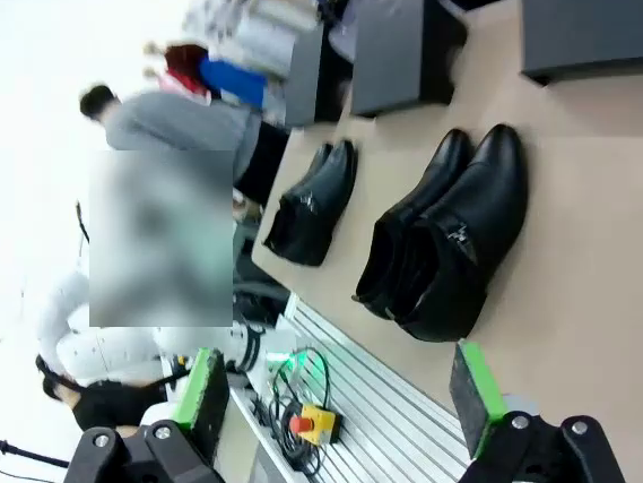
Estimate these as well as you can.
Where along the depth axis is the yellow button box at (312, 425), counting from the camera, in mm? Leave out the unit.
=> 817
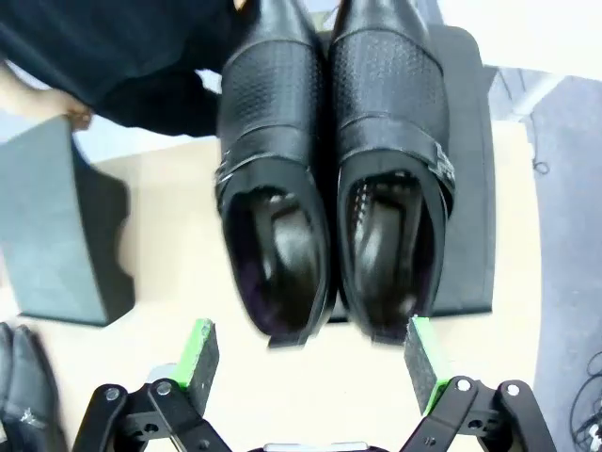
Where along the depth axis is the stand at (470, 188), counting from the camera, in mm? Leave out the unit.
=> 252
